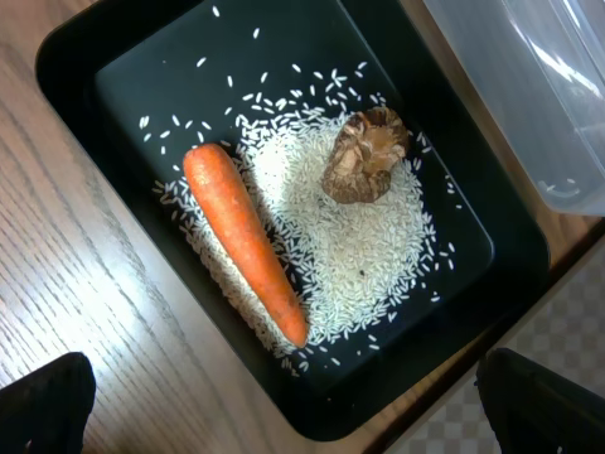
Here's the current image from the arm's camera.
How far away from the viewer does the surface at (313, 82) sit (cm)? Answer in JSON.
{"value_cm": 26.0}

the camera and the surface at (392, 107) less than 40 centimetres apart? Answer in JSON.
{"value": true}

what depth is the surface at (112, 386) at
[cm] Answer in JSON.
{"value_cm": 25.5}

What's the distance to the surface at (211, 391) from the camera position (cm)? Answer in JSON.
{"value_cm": 26.4}

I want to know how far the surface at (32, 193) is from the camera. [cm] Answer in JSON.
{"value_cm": 24.1}

